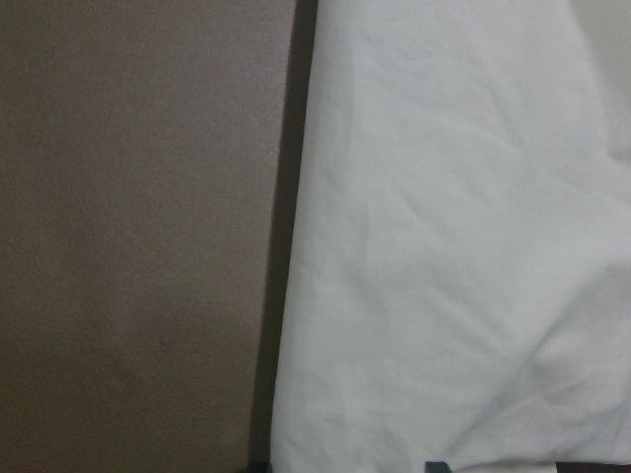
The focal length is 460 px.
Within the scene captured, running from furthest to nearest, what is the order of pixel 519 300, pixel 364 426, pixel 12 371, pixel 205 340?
pixel 519 300 → pixel 364 426 → pixel 205 340 → pixel 12 371

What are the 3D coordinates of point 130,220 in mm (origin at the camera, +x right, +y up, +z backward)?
(-55, 6, -136)

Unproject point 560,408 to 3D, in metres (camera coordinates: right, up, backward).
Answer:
(0.114, -0.079, -0.213)

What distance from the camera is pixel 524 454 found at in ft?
0.670

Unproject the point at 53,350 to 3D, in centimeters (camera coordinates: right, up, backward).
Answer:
(-7.0, -3.0, -12.2)

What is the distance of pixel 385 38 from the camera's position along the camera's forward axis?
18.1 cm

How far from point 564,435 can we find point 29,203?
23.8cm

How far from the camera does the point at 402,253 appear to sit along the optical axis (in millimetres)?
172

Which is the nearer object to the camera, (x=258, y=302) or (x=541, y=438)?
(x=258, y=302)

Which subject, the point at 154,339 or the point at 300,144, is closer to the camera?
the point at 154,339

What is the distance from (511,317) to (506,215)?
46 millimetres

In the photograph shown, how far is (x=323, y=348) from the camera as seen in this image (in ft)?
0.525

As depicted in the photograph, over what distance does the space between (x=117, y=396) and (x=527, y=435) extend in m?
0.174

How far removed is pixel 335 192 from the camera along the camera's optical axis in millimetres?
163

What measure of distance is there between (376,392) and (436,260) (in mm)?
55

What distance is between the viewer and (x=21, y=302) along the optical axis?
0.119m

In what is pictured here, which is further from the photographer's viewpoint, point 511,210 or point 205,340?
point 511,210

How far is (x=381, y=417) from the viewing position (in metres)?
0.168

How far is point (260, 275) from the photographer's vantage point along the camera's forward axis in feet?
0.511

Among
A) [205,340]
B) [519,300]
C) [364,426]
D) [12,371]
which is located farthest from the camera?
[519,300]

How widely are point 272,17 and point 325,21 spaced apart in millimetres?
20

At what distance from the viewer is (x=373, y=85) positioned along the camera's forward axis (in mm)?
174

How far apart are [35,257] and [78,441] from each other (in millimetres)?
51
